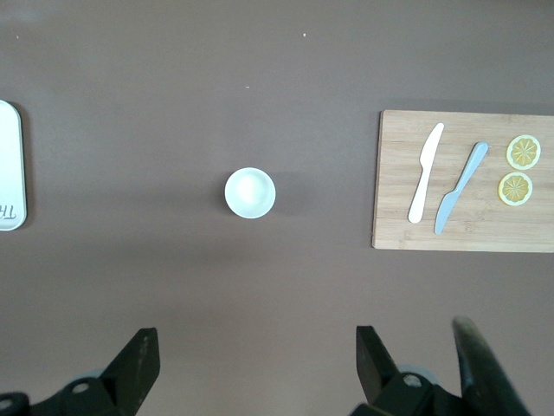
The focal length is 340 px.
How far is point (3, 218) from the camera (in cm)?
57.8
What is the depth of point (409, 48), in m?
0.56
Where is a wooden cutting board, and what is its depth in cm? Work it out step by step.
Position in the image: (481, 224)
Edge pixels: (462, 249), (467, 112)
Size in pixels = sqrt((467 - 462)**2 + (249 - 112)**2) = 137 px
Physical size ~ 23.6 cm
Depth = focal length * physical size / size in pixels = 340 * 23.6 / 137 = 58.6 cm
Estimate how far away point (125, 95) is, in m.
0.56
